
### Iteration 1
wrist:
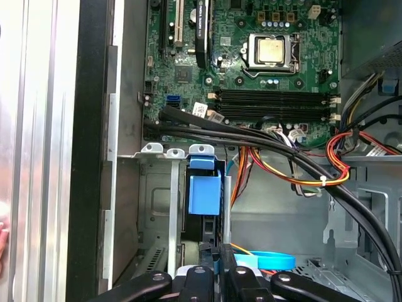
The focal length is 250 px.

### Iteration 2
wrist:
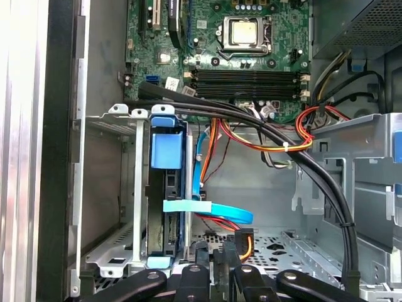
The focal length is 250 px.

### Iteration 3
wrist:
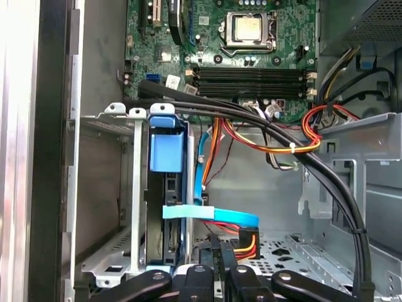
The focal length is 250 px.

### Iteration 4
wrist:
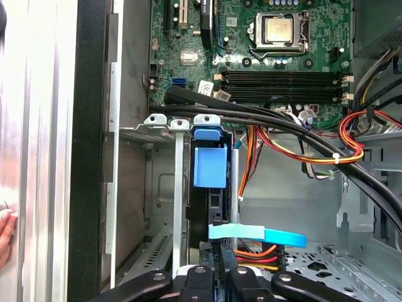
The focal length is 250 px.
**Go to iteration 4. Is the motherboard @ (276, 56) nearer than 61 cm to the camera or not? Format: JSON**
{"result": true}

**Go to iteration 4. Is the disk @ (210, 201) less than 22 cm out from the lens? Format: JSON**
{"result": true}

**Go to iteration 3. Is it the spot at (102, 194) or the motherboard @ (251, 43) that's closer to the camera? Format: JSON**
{"result": "spot at (102, 194)"}

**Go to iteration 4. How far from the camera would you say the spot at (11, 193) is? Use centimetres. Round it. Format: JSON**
{"result_cm": 33}

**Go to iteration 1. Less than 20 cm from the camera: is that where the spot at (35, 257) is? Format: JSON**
{"result": false}

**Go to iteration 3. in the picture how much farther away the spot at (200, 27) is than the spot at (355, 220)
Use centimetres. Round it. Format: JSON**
{"result_cm": 13}

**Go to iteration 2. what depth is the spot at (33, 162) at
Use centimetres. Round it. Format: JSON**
{"result_cm": 35}

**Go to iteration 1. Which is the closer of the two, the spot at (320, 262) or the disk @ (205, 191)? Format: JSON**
{"result": "disk @ (205, 191)"}

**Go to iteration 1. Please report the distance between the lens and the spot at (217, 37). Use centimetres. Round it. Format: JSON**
{"result_cm": 32}

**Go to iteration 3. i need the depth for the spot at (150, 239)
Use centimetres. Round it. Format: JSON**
{"result_cm": 18}

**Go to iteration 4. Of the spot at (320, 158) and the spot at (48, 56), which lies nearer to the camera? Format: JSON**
{"result": "spot at (320, 158)"}

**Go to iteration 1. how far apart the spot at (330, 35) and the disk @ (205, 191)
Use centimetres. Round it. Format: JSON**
{"result_cm": 28}

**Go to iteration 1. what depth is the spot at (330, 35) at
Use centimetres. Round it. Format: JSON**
{"result_cm": 31}

